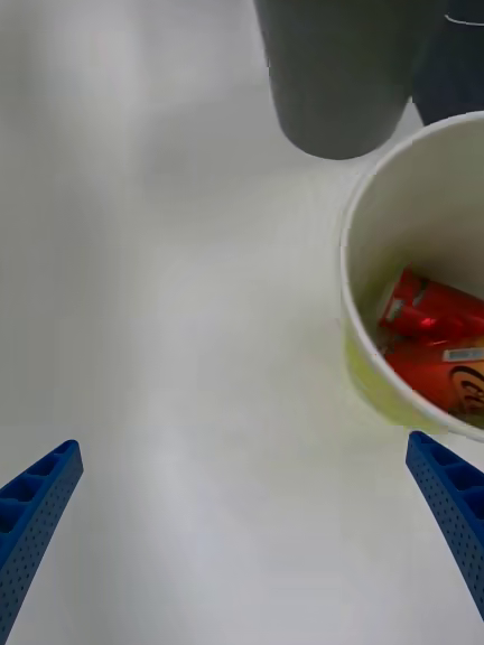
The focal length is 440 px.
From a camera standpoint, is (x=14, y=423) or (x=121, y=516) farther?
(x=14, y=423)

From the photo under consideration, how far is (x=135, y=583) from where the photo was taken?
0.43 meters

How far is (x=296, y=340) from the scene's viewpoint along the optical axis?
1.591ft

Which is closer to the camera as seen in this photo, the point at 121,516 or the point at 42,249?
the point at 121,516

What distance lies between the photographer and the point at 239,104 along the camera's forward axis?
0.60m

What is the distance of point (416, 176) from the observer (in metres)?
0.30

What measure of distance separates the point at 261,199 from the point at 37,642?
524 mm

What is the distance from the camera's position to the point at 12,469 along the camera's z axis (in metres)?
0.47

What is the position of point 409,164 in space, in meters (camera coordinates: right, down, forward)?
(0.110, -0.104, 0.287)

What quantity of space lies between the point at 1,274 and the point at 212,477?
364 mm

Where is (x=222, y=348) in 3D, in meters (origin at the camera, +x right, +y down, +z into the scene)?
(-0.022, 0.029, 0.493)

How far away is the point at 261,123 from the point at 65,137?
27.4 cm

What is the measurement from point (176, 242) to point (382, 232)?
0.901ft

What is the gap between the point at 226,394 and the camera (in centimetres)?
47.6

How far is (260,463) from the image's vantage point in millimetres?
450

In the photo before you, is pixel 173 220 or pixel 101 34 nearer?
pixel 173 220

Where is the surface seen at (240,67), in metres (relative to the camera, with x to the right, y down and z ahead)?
(-0.002, -0.361, 0.616)

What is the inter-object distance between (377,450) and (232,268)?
0.839 ft

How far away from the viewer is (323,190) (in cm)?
53.7

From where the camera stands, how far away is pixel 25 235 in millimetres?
568

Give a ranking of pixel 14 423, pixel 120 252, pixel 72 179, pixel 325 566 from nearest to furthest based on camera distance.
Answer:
pixel 325 566 → pixel 14 423 → pixel 120 252 → pixel 72 179

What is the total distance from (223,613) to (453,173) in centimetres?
43.0

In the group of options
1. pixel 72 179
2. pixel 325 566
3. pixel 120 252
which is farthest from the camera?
pixel 72 179
